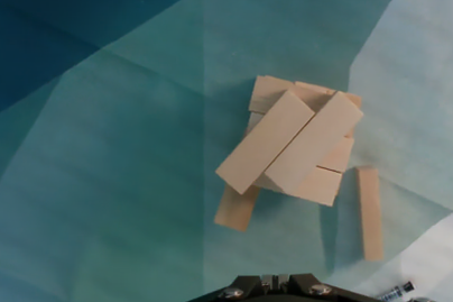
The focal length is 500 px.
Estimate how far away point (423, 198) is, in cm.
43.6
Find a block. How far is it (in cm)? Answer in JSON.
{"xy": [288, 117], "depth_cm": 34.1}
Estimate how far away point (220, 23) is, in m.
0.418
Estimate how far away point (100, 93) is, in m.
0.428
